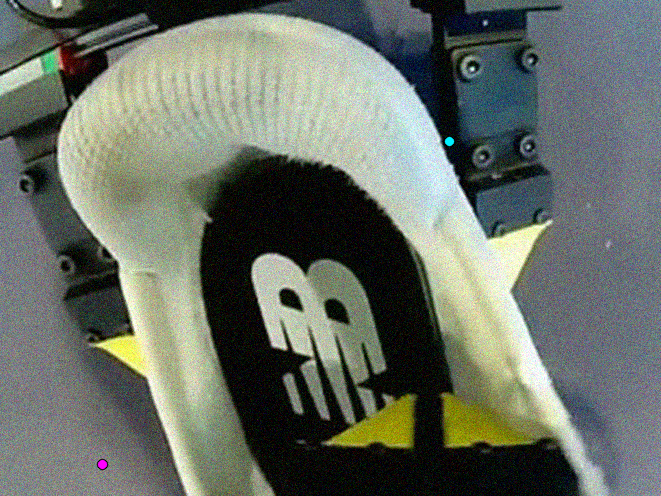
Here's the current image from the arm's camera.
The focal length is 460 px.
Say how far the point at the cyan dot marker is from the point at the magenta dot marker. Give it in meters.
0.180
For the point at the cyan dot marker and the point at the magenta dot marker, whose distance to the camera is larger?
point at the magenta dot marker
